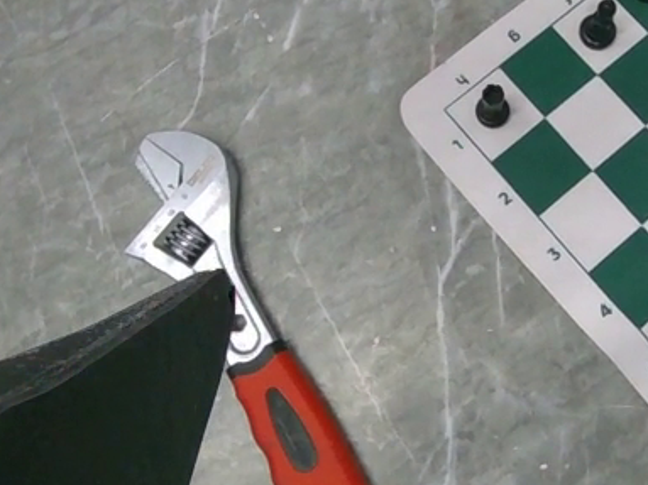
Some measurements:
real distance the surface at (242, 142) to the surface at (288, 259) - 0.067 m
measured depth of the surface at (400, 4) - 0.390 m
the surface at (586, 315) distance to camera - 0.341 m
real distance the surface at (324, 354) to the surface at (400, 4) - 0.189 m
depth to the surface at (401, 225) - 0.369 m
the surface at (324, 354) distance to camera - 0.365 m
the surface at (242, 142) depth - 0.393 m
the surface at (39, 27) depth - 0.428 m
